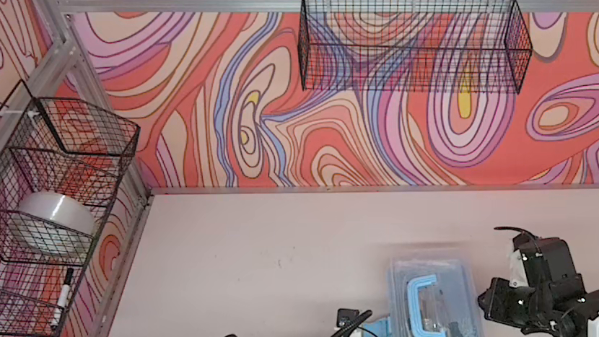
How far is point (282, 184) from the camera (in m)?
1.27
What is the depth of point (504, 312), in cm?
81.3
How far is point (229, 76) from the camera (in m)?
1.06
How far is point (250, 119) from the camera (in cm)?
114.2
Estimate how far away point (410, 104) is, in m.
1.12
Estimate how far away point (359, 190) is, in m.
1.27
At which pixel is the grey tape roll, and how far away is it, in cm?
(58, 222), 72.6 cm
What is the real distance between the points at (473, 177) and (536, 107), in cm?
21.8
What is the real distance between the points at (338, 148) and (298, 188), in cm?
15.1
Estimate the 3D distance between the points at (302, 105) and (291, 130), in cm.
6.9
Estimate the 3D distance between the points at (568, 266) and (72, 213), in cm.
69.5
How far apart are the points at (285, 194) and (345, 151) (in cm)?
19.3
